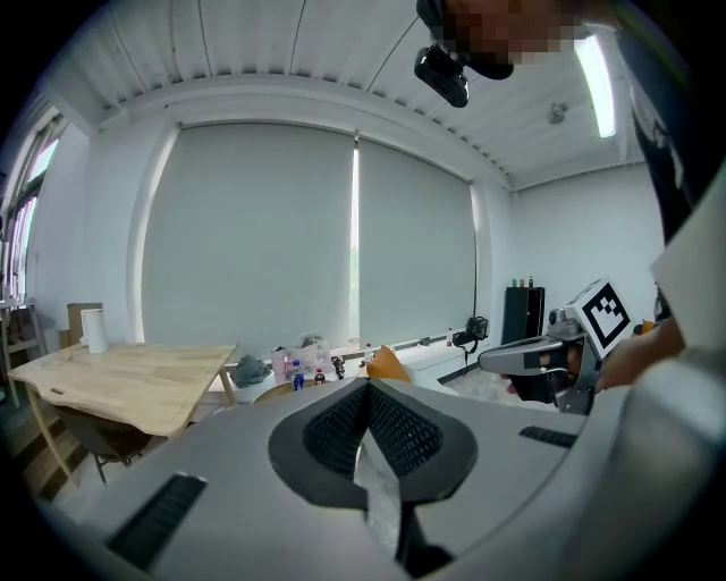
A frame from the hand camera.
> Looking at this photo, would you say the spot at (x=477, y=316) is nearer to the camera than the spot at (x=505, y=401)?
no
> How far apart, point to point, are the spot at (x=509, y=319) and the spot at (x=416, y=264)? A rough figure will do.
1.7 meters
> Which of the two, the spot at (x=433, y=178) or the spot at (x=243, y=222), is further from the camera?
the spot at (x=433, y=178)
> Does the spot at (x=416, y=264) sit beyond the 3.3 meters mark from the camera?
no
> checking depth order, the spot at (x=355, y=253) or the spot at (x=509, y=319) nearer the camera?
the spot at (x=355, y=253)
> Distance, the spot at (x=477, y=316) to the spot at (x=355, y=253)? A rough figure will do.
1.9 meters
